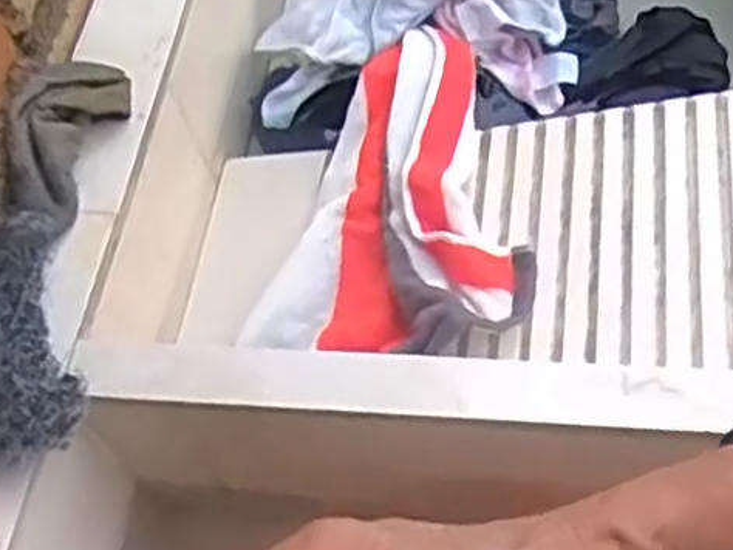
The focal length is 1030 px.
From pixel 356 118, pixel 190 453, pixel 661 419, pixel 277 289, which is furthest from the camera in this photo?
pixel 356 118

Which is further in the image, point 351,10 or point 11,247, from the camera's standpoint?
point 351,10

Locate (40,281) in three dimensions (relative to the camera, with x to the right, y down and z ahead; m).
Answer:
(-0.182, 0.004, 0.587)

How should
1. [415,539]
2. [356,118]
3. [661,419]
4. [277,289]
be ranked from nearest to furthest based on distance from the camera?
1. [415,539]
2. [661,419]
3. [277,289]
4. [356,118]

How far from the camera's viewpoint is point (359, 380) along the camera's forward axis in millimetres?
532

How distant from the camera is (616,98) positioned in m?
0.716

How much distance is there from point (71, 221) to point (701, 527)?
1.442ft

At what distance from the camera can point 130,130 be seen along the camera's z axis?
661 millimetres

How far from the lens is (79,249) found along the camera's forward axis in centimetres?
61.2

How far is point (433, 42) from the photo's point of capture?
78.2cm

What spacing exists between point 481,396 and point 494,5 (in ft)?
1.233

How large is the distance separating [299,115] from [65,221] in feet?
0.757

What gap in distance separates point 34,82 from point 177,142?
10.4 cm

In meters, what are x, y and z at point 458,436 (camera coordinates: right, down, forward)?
(0.048, 0.084, 0.529)

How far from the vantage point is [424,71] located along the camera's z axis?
29.65 inches

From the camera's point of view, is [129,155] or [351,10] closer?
[129,155]

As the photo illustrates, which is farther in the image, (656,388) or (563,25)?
(563,25)

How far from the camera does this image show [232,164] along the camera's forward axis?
793 millimetres

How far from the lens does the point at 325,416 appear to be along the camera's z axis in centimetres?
53.8

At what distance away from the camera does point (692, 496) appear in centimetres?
29.2

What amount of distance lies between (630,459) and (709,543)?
0.233m

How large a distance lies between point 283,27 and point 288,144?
0.108 metres

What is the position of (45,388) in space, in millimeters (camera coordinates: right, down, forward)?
(-164, 58, 536)
